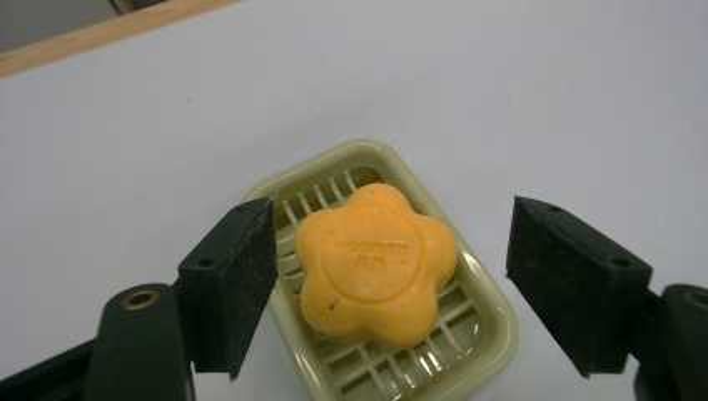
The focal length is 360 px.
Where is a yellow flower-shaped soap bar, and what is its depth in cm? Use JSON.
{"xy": [374, 249], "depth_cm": 12.5}
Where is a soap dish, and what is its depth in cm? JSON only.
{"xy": [436, 371], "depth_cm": 14.6}
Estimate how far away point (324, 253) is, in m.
0.13
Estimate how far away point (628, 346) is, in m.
0.07
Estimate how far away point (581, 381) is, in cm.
15.7
